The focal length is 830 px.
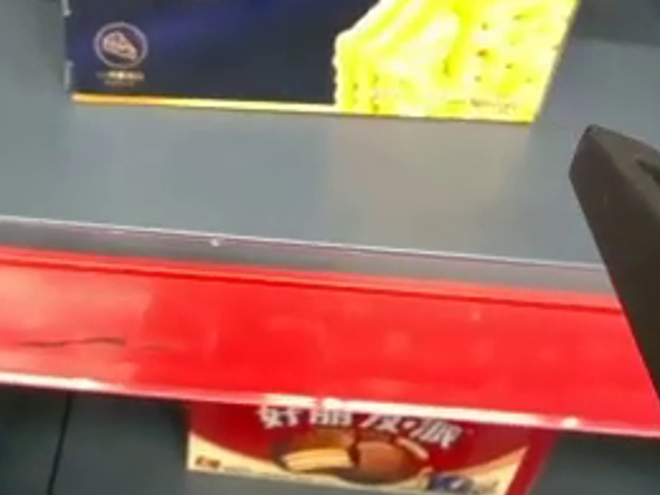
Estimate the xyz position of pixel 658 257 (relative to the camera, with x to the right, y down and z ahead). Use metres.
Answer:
(0.039, 0.001, 0.108)

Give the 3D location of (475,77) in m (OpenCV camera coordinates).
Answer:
(0.052, -0.062, 0.306)

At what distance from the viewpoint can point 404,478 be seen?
66.0cm

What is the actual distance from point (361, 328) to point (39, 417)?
0.478 meters

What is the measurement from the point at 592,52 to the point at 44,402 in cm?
49.8

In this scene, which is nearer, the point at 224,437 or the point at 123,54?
the point at 123,54

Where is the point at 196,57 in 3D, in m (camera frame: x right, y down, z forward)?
(-0.047, -0.067, 0.287)

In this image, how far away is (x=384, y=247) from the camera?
0.256m

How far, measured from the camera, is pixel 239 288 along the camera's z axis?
9.74 inches

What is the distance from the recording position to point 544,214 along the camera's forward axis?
279 mm

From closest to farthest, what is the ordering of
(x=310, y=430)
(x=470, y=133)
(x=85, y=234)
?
1. (x=85, y=234)
2. (x=470, y=133)
3. (x=310, y=430)

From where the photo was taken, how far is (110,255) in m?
0.250

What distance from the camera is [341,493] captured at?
26.03 inches

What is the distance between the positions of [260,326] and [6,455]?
461 mm

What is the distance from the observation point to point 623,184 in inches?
4.57

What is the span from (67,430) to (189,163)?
17.51 inches

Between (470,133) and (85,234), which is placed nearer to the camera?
(85,234)

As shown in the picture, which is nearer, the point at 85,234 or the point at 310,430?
the point at 85,234

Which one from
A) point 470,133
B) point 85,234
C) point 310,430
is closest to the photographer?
point 85,234

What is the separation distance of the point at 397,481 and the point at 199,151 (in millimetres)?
442

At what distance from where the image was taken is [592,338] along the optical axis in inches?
10.22

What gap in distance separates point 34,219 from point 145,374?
58 millimetres

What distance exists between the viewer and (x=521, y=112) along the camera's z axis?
316 millimetres
